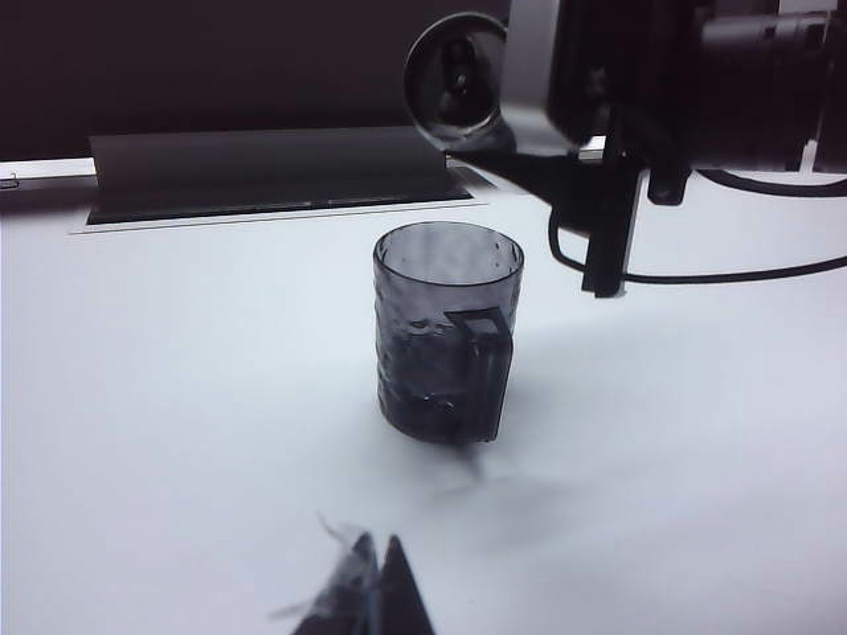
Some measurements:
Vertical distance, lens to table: 22.5 cm
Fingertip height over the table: 14.2 cm
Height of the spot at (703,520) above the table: 0.0 cm
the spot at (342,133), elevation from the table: 5.2 cm
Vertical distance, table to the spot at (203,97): 8.5 cm
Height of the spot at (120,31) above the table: 14.6 cm
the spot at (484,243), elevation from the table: 8.9 cm
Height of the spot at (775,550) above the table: 0.0 cm
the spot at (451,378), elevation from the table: 4.5 cm
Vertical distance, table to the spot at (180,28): 14.9 cm
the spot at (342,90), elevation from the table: 9.0 cm
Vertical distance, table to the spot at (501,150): 15.1 cm
